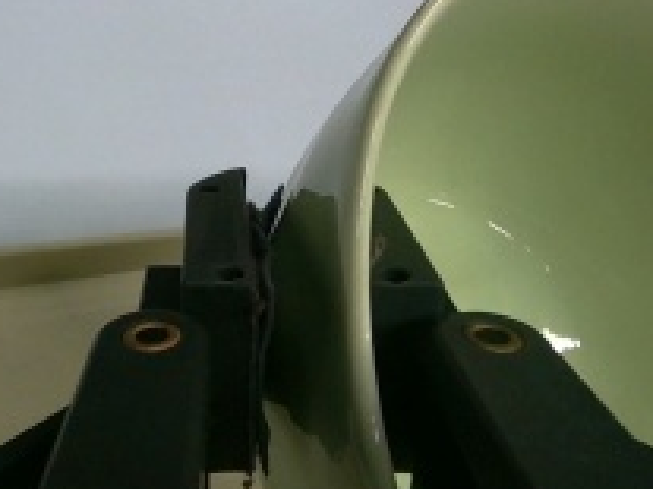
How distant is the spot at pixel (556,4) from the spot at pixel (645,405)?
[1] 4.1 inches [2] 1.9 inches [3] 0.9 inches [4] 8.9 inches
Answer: [1]
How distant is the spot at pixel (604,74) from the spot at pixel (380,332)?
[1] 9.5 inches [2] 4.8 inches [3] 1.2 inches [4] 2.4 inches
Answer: [2]
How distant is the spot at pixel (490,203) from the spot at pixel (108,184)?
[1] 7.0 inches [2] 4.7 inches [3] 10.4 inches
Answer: [2]
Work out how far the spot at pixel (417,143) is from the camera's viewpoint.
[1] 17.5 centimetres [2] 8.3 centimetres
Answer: [1]
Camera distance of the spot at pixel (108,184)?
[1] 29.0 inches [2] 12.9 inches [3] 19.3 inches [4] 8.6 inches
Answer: [4]
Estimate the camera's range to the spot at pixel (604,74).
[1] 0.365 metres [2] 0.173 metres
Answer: [2]
